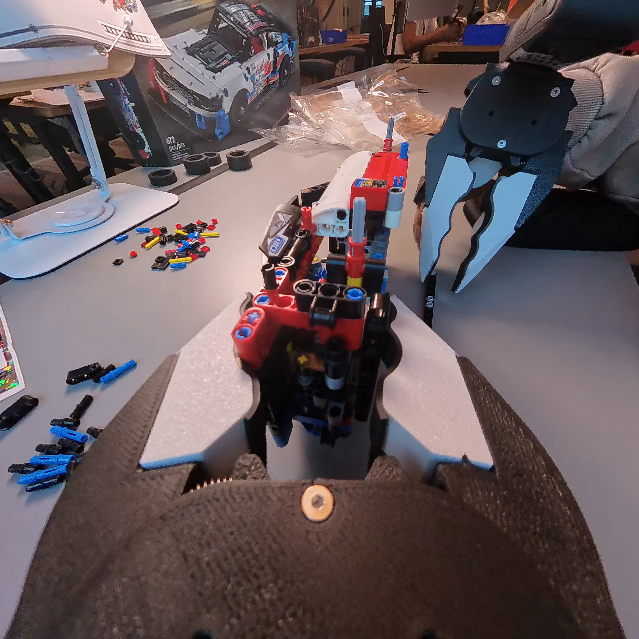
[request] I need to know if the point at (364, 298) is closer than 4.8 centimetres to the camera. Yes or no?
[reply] No
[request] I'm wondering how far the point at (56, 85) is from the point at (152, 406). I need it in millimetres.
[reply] 419 millimetres
